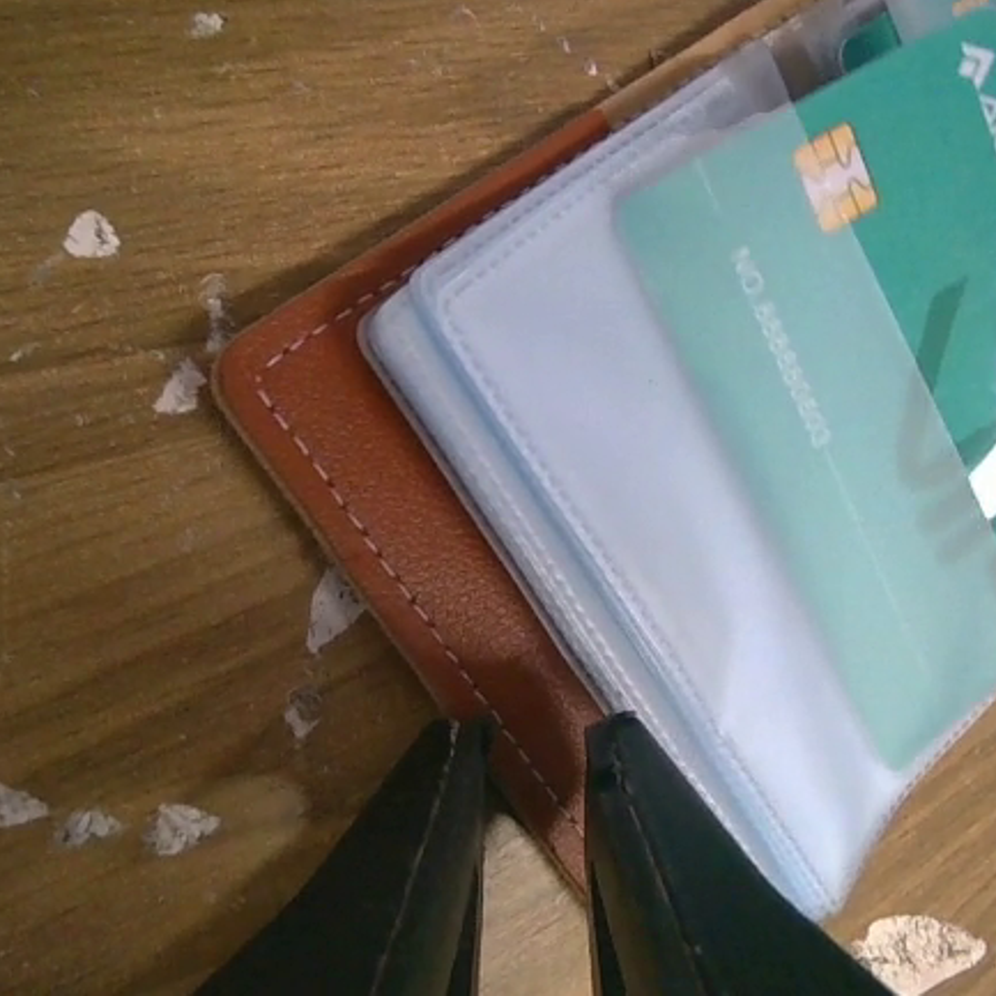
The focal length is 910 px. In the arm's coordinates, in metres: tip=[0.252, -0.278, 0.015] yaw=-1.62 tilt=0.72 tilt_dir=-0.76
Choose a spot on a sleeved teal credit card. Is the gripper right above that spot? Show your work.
Sleeved teal credit card: at (875, 330)
Spot straight below the gripper: (514, 768)
Gap right in the picture ~ 0.045 m
Gap up in the picture ~ 0.050 m
Picture right, in the arm's axes = (cos(yaw), sin(yaw)) = (cos(-1.62), sin(-1.62)) = (-0.049, -0.999)
Picture up, in the arm's axes = (-sin(yaw), cos(yaw)) = (0.999, -0.049)
Move = gap right * picture right + gap up * picture up = 0.045 * (-0.049, -0.999) + 0.050 * (0.999, -0.049) = (0.048, -0.047) m
New position = tip + move = (0.252, -0.278) + (0.048, -0.047) = (0.300, -0.325) m
Length of the move = sqrt(0.048**2 + (-0.047)**2) = 0.067 m
Lined up (within 0.02 m)? 0.067 >= 0.02, so no
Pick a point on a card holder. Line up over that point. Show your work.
Card holder: at (369, 491)
Spot straight below the gripper: (514, 768)
Gap right in the picture ~ -0.017 m
Gap up in the picture ~ 0.030 m
Picture right, in the arm's axes = (cos(yaw), sin(yaw)) = (cos(-1.62), sin(-1.62)) = (-0.049, -0.999)
Picture up, in the arm's axes = (-sin(yaw), cos(yaw)) = (0.999, -0.049)
Move = gap right * picture right + gap up * picture up = -0.017 * (-0.049, -0.999) + 0.030 * (0.999, -0.049) = (0.031, 0.016) m
New position = tip + move = (0.252, -0.278) + (0.031, 0.016) = (0.283, -0.262) m
Length of the move = sqrt(0.031**2 + 0.016**2) = 0.035 m
Lined up before the move (within 0.02 m)? 0.035 >= 0.02, so no
